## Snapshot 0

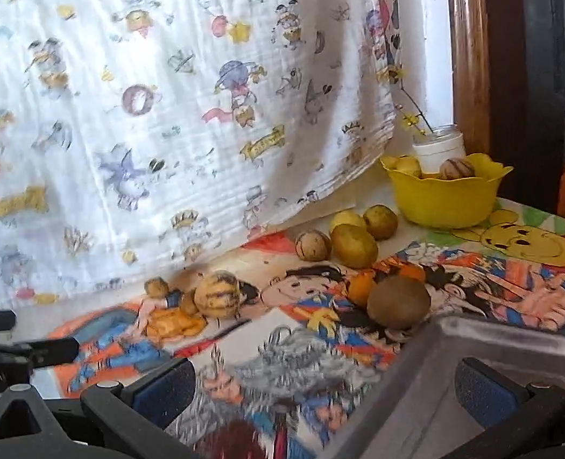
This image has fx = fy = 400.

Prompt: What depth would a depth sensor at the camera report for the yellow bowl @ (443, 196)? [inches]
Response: The camera is separated from the yellow bowl @ (443, 196) by 21.7 inches.

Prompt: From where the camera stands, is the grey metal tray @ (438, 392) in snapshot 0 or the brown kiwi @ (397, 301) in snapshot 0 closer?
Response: Checking the grey metal tray @ (438, 392) in snapshot 0 against the brown kiwi @ (397, 301) in snapshot 0, the one with less depth is the grey metal tray.

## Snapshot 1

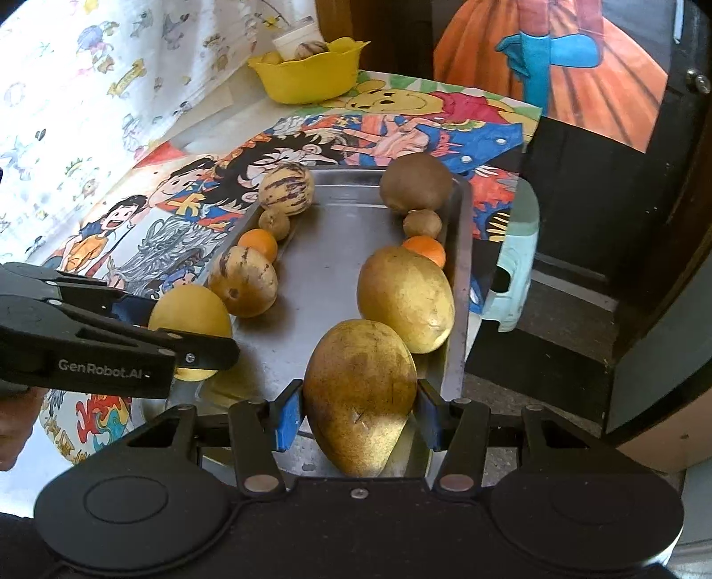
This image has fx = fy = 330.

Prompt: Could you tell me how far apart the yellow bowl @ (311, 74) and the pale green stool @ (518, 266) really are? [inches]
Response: The pale green stool @ (518, 266) lies at a distance from the yellow bowl @ (311, 74) of about 23.8 inches.

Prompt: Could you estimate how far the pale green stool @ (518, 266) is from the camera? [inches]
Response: The pale green stool @ (518, 266) sits 28.4 inches from the camera.

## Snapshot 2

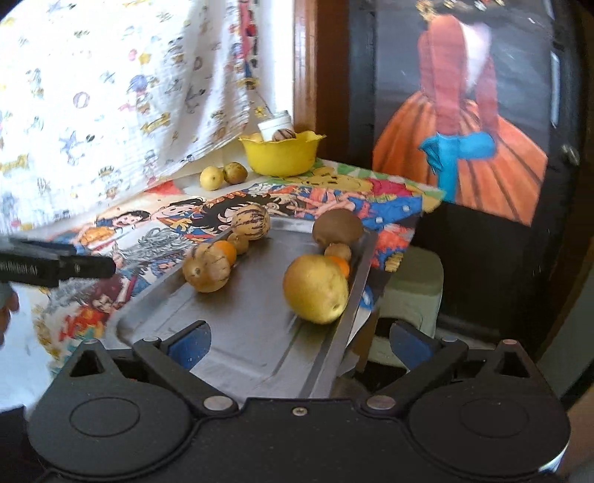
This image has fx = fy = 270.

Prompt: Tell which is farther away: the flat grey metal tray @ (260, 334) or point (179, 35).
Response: Looking at the flat grey metal tray @ (260, 334) and point (179, 35), the one further back is point (179, 35).

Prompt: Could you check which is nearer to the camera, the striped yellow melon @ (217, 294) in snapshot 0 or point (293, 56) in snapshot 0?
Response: Of the striped yellow melon @ (217, 294) in snapshot 0 and point (293, 56) in snapshot 0, the shallower in depth is the striped yellow melon @ (217, 294) in snapshot 0.

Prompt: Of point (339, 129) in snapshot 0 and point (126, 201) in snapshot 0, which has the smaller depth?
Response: Between point (339, 129) in snapshot 0 and point (126, 201) in snapshot 0, the one more in the foreground is point (126, 201) in snapshot 0.

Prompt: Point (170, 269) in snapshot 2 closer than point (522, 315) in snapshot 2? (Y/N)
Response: Y

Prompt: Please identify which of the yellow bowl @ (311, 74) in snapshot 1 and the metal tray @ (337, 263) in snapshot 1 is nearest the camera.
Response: Looking at the yellow bowl @ (311, 74) in snapshot 1 and the metal tray @ (337, 263) in snapshot 1, what sits nearer the lens is the metal tray.

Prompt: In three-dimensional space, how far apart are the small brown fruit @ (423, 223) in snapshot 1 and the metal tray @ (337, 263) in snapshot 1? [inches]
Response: Taking depth into account, the small brown fruit @ (423, 223) in snapshot 1 and the metal tray @ (337, 263) in snapshot 1 are 2.8 inches apart.

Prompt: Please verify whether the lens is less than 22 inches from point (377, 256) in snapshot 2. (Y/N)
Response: Y

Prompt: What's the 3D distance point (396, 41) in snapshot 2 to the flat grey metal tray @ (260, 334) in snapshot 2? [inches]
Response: The distance from point (396, 41) in snapshot 2 to the flat grey metal tray @ (260, 334) in snapshot 2 is 36.0 inches.

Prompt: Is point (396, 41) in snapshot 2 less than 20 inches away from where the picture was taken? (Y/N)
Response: N

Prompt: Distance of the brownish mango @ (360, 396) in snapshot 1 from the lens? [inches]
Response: The camera sees the brownish mango @ (360, 396) in snapshot 1 at a depth of 4.5 inches.

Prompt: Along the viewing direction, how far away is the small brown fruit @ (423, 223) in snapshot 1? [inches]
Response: Relative to the camera, the small brown fruit @ (423, 223) in snapshot 1 sits at a depth of 9.4 inches.

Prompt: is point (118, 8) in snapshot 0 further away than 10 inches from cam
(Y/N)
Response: Y

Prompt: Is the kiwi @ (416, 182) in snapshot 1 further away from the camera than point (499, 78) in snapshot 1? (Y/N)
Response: N

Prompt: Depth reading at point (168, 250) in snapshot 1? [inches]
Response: The range from the camera to point (168, 250) in snapshot 1 is 11.2 inches.

